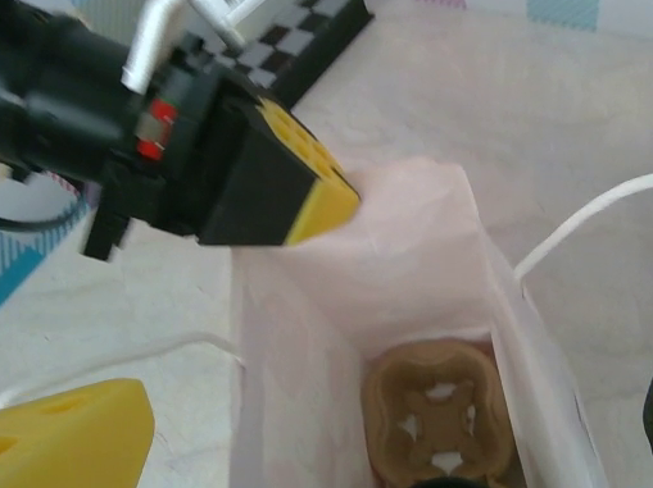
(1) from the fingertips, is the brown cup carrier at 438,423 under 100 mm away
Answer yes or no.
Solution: no
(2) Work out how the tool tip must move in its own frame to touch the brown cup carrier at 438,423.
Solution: right 32 mm, down 242 mm and forward 206 mm
